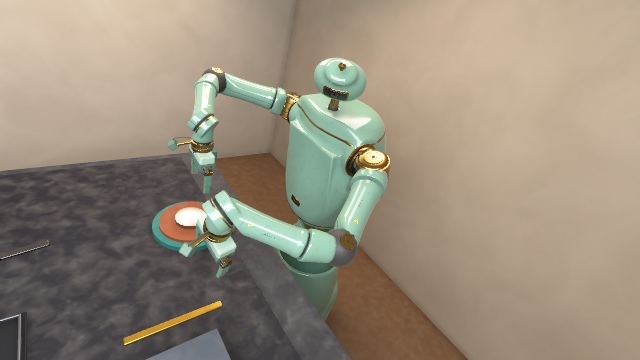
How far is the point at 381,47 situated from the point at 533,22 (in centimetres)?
84.1

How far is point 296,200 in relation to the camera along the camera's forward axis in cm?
122.9

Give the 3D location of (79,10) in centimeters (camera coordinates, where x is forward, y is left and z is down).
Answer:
(185.2, 141.8, -99.9)

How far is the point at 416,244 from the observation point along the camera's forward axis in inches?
78.40

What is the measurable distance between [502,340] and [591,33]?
1471mm

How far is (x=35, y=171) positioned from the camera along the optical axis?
1172 millimetres

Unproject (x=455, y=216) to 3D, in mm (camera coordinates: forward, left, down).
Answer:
(1749, -755, 203)

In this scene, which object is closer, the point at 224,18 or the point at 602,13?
the point at 602,13

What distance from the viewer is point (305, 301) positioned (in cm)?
97.8

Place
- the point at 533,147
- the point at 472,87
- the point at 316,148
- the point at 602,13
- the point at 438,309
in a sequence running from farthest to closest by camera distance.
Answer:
the point at 438,309 → the point at 472,87 → the point at 533,147 → the point at 602,13 → the point at 316,148

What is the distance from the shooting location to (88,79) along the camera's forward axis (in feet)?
6.76

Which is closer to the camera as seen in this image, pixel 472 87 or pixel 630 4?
pixel 630 4

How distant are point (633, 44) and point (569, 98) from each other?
241mm

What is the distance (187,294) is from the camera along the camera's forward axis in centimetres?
89.1

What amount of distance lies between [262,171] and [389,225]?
1373mm

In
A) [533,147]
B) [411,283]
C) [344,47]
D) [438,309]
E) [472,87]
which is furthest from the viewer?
[344,47]

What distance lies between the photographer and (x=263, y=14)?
8.139 feet

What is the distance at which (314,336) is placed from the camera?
88.9 cm

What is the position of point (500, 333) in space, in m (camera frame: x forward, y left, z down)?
(1.649, -0.948, 0.806)

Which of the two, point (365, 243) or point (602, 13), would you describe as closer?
point (602, 13)

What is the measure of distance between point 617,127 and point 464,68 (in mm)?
671

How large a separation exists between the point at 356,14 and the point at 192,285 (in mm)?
1934

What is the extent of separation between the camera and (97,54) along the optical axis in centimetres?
201.6
